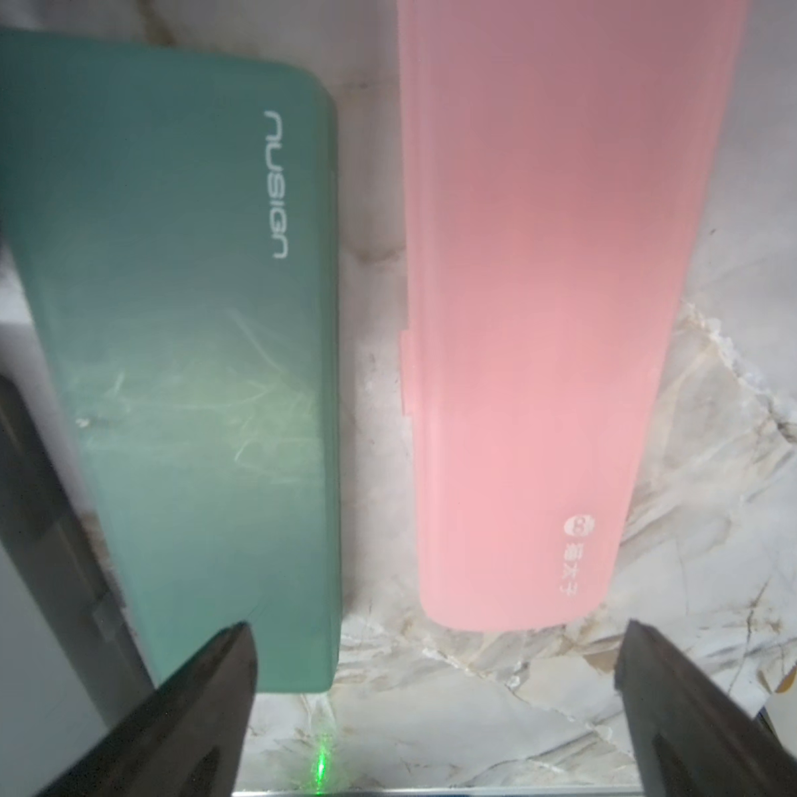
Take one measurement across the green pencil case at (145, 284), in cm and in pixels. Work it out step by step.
True size ≈ 18.9 cm
Opposite edges: (143, 46), (150, 672)
Size in pixels = √((150 − 143)² + (672 − 46)²) = 626 px
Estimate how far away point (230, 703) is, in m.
0.087
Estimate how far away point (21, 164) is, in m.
0.090
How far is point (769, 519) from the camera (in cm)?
18.8
